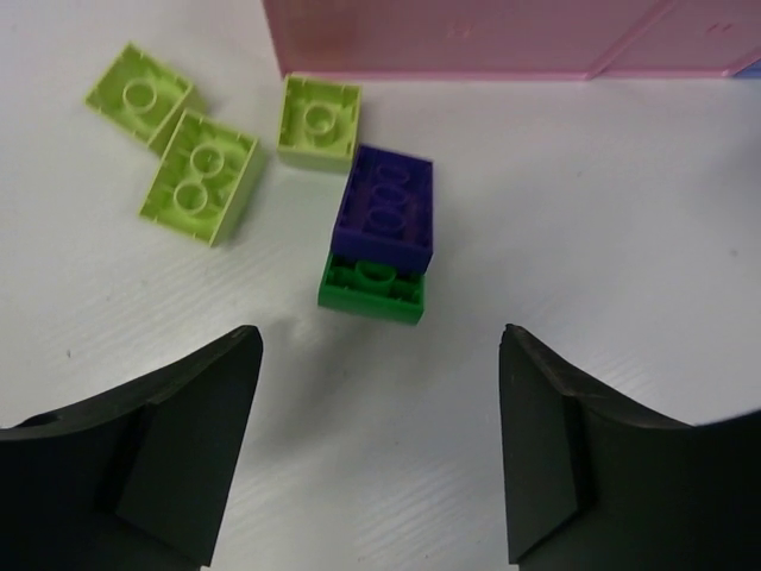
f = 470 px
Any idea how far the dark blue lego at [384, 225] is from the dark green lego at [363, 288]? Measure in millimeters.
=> 25 mm
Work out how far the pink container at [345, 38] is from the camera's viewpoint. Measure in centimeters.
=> 18.4 cm
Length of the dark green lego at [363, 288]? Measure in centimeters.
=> 3.1 cm
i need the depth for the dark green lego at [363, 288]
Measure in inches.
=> 5.7 in
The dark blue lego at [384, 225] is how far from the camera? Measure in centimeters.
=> 15.7 cm
